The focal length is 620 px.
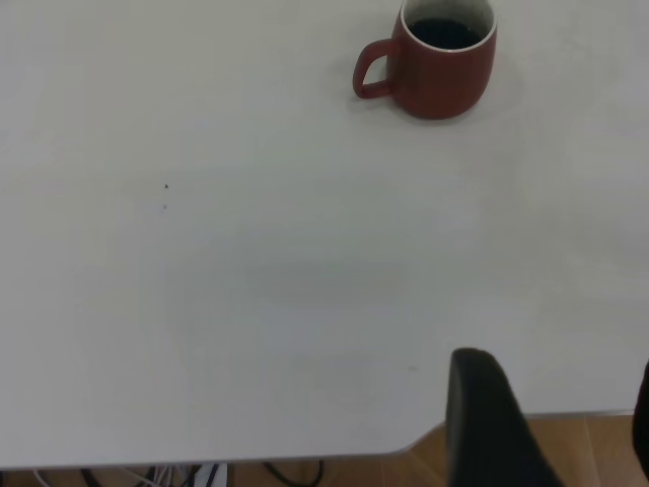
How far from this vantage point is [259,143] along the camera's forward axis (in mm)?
555

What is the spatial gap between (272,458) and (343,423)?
2.16 inches

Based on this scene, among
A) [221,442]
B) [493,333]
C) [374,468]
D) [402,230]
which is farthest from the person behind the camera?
[374,468]

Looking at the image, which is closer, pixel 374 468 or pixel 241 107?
pixel 241 107

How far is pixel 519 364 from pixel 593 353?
5.7 cm

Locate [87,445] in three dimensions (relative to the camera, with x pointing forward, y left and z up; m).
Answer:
(0.441, 0.171, -0.137)

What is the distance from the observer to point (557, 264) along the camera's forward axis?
1.645 feet

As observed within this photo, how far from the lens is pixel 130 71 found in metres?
0.591

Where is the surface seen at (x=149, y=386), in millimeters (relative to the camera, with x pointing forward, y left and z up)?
(458, 133, -99)

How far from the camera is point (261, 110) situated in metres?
0.572

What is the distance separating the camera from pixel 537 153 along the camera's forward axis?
549 millimetres

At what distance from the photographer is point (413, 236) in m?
0.512

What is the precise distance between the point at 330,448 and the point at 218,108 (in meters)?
0.319

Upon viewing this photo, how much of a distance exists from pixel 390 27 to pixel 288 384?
0.366m

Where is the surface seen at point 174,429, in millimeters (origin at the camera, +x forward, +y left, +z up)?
(445, 111, -127)

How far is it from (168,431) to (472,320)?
0.239m

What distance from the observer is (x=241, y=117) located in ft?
1.863

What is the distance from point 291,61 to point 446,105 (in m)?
0.158

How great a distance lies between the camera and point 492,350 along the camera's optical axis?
0.469 metres

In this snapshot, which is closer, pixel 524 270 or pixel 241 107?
pixel 524 270

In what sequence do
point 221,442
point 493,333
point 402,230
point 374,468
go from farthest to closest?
point 374,468 > point 402,230 > point 493,333 > point 221,442

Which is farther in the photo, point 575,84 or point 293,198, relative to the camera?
point 575,84

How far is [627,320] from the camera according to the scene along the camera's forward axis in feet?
1.578
